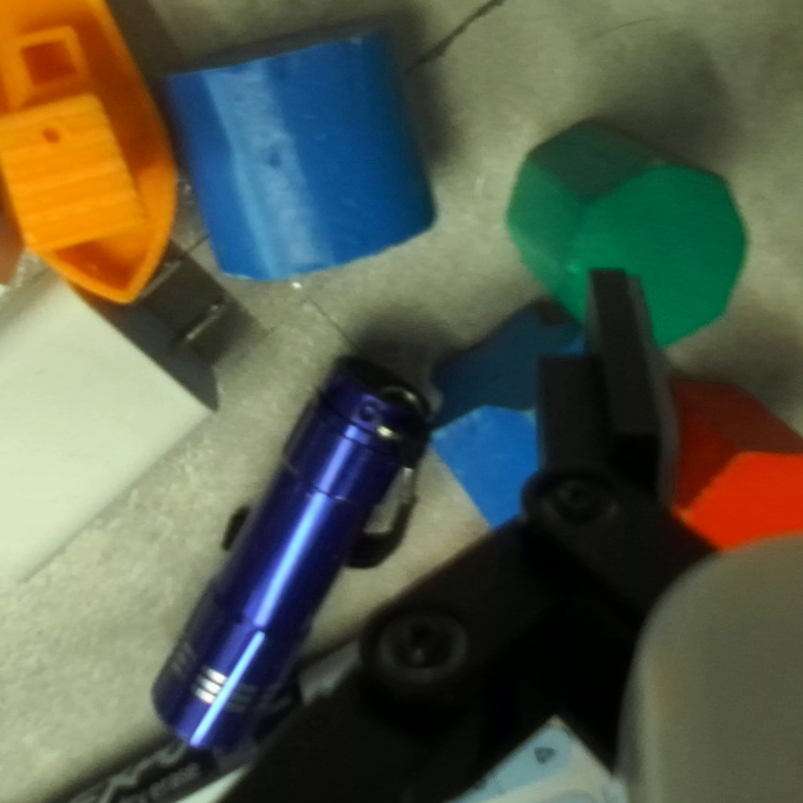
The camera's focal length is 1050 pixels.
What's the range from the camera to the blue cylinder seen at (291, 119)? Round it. 19 cm
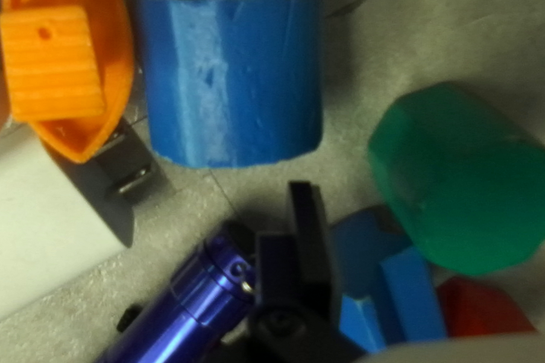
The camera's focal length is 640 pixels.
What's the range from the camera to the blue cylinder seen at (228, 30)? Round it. 14 cm
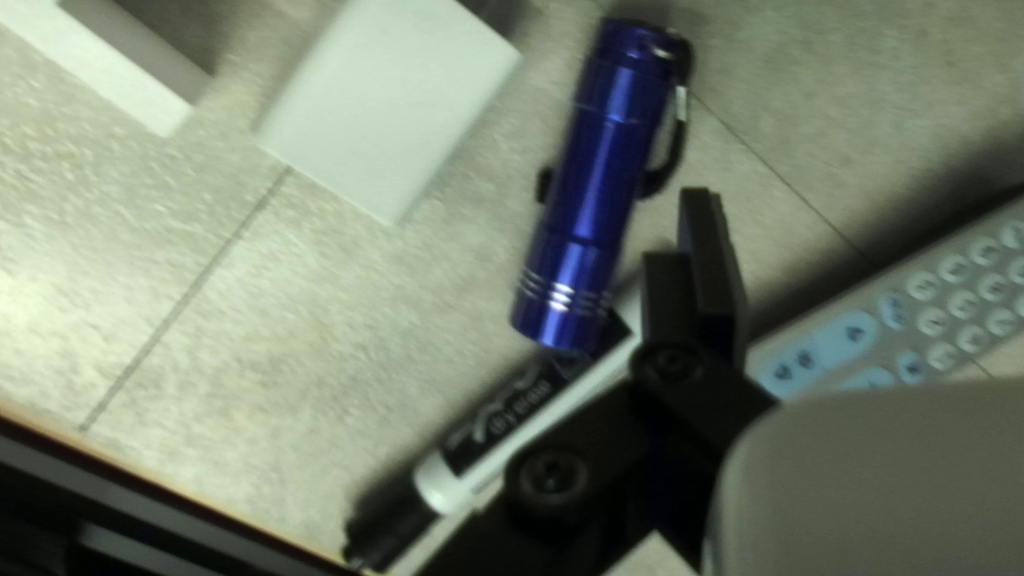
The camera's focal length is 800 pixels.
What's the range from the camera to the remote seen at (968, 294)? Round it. 26 cm
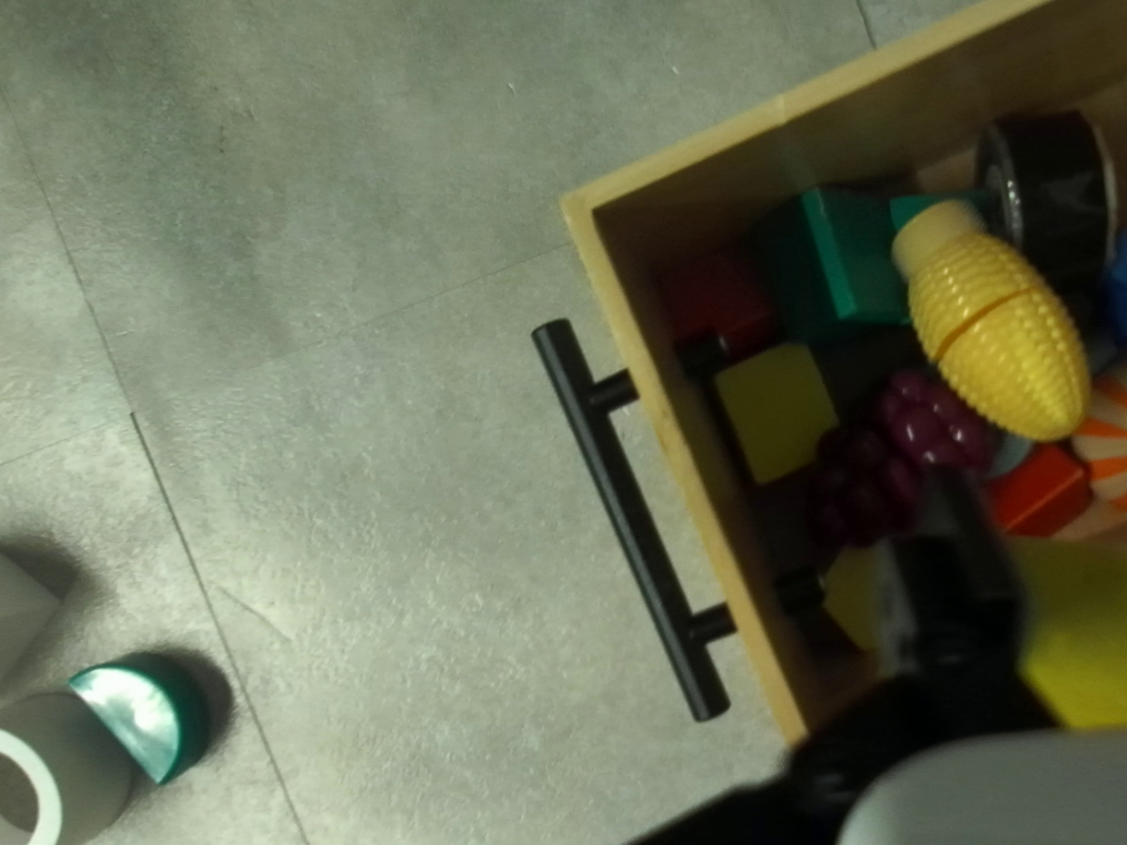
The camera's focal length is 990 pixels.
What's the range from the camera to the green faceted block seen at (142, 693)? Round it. 36 cm
